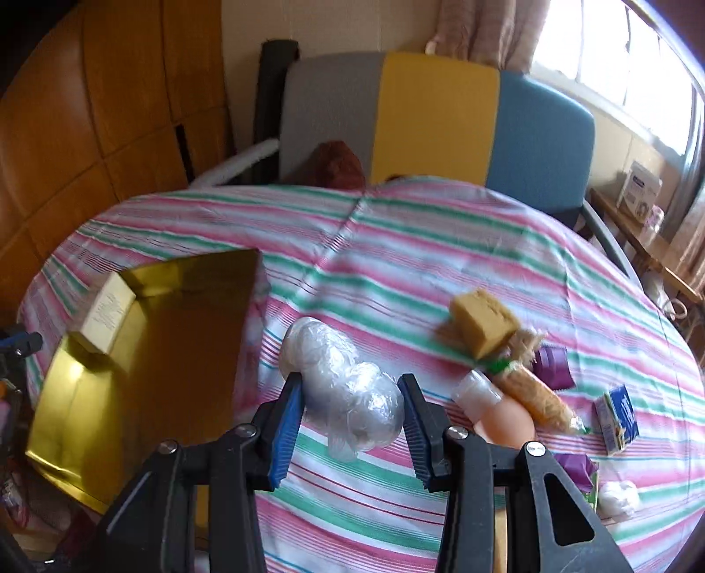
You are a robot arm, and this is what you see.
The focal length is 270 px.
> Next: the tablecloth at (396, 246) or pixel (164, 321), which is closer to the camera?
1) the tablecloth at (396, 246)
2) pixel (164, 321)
2
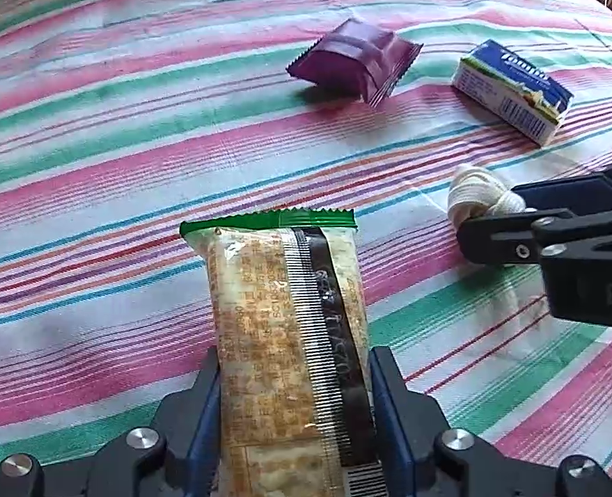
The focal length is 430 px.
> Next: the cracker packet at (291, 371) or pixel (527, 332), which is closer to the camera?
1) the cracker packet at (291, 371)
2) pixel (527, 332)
1
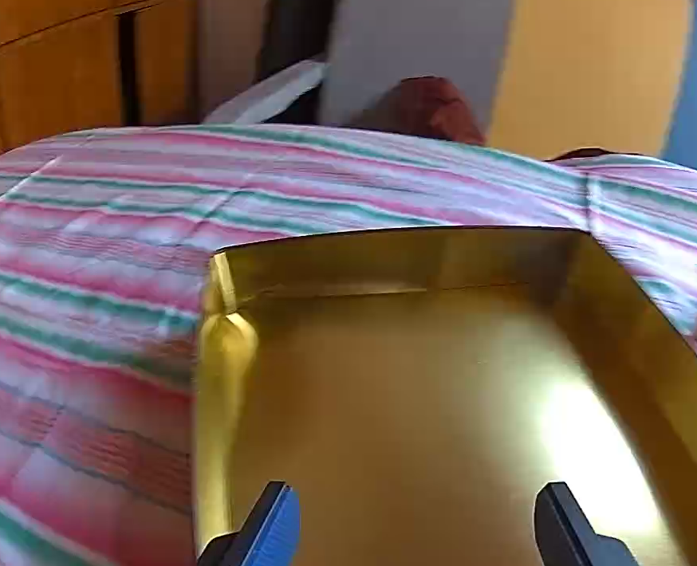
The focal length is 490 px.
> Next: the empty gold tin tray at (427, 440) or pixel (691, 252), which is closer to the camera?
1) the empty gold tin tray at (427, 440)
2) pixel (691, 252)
1
